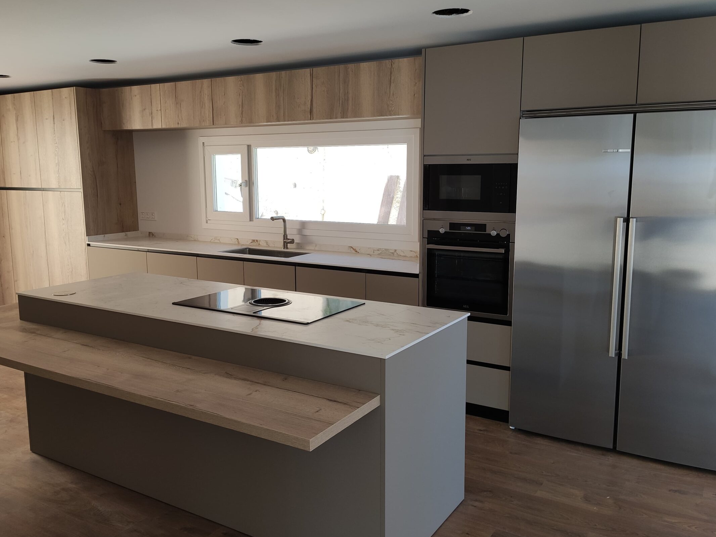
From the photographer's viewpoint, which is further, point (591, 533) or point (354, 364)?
point (591, 533)

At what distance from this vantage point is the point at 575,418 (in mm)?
3474

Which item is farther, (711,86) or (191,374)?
(711,86)

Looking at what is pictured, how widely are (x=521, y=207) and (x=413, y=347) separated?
4.99 feet

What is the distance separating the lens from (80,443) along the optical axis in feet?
10.1

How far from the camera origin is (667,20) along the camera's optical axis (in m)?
3.31

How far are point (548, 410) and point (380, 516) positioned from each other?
169 cm

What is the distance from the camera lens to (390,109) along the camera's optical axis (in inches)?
159

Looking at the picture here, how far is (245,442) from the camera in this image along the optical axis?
8.18 ft

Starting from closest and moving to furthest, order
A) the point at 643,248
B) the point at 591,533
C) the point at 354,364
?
the point at 354,364
the point at 591,533
the point at 643,248

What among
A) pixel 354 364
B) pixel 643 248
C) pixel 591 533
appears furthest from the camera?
pixel 643 248

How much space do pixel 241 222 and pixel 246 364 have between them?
10.5 ft

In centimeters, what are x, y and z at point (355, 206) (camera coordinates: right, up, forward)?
(-2, 49, 489)

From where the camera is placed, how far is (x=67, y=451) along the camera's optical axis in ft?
10.4

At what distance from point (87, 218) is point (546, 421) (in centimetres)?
426

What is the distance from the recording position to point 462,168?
146 inches

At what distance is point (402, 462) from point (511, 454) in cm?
129

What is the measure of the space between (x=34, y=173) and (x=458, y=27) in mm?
4383

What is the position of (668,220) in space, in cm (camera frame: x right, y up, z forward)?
(153, 24, 311)

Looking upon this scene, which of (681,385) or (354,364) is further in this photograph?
(681,385)

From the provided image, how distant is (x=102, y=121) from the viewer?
5.61m

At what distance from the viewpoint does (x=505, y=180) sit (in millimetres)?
3584

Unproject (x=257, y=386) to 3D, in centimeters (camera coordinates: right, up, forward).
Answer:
(-36, -42, 219)
